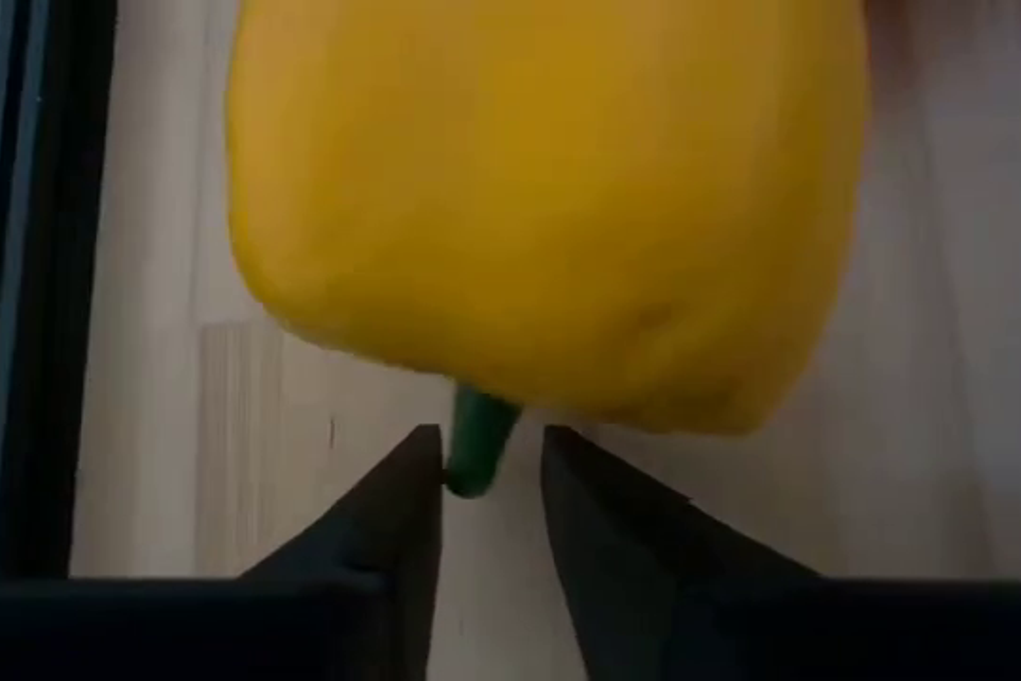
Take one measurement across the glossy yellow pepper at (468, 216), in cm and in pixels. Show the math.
True size ≈ 6.3 cm
Edge pixels: (231, 216), (849, 216)
Size in pixels = 849 - 231 = 618 px
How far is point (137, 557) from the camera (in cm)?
14.6
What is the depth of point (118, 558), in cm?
14.8
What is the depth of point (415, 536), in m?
0.069
